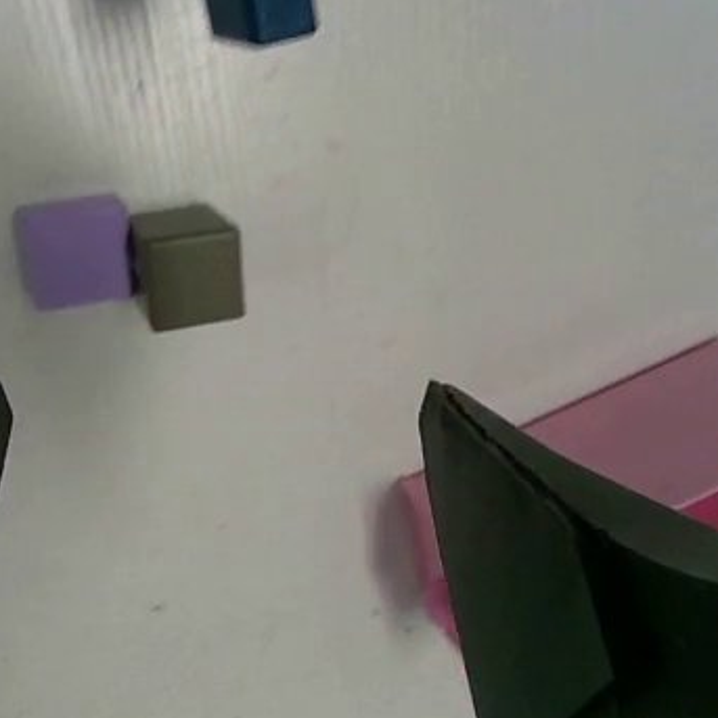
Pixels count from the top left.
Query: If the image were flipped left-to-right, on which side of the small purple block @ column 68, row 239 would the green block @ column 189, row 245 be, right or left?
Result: Left.
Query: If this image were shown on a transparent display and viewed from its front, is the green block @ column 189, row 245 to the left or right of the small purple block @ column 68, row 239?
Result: Right.
